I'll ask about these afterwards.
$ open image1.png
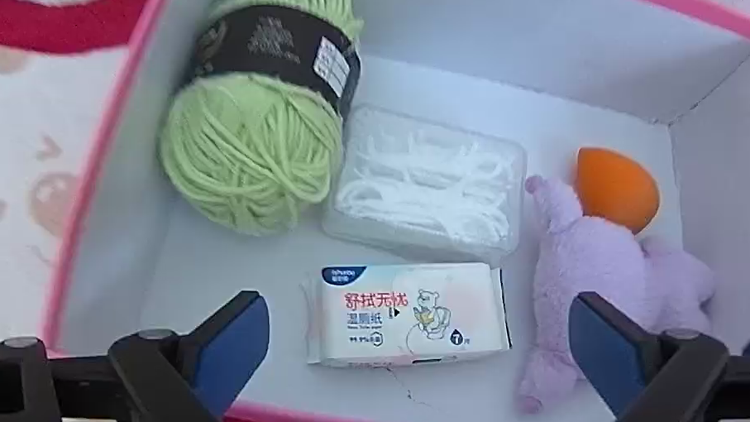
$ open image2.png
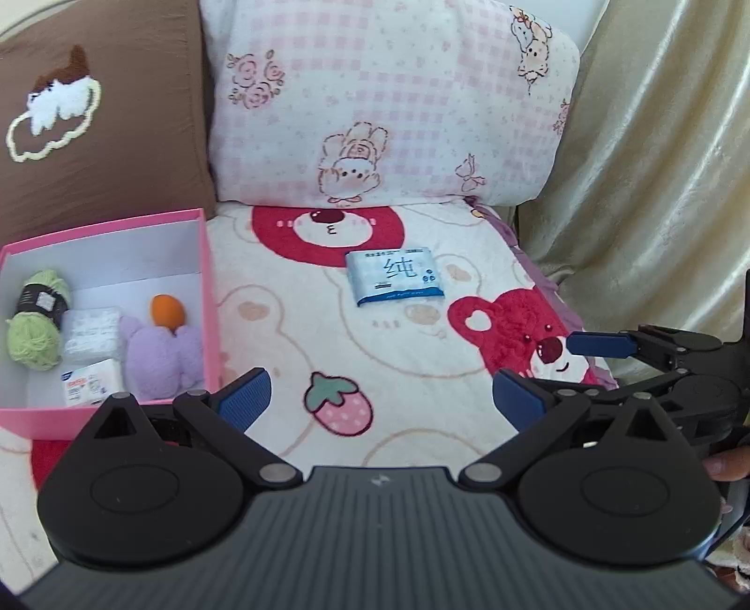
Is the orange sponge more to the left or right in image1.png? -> right
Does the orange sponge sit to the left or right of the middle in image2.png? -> left
